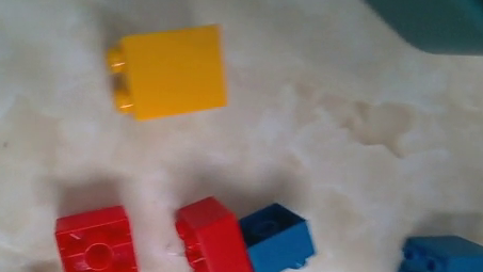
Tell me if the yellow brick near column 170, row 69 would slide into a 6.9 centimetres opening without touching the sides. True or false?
true
